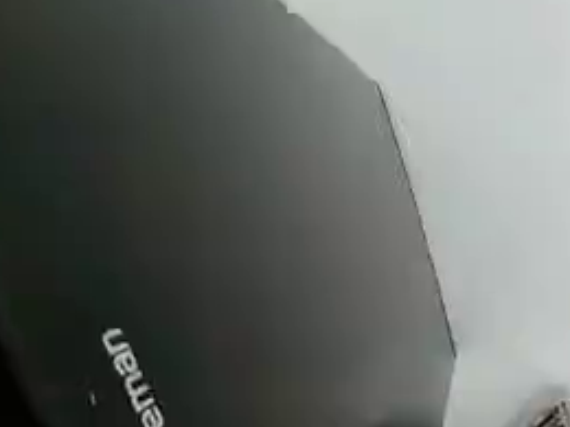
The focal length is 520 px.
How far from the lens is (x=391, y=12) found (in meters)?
0.869

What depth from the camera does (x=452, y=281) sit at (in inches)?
33.67

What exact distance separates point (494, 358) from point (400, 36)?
20.89 inches

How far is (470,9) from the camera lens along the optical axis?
2.706ft

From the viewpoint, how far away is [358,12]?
888mm

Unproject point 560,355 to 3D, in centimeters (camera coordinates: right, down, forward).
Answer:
(45.2, 22.5, 78.5)

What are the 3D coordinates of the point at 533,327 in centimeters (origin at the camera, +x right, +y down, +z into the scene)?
(40.6, 17.7, 80.3)

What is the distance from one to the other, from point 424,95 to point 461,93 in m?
0.058

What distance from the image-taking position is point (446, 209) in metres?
0.852

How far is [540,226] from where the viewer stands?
79.4 cm

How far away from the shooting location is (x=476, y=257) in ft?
2.742

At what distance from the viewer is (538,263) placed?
31.38 inches
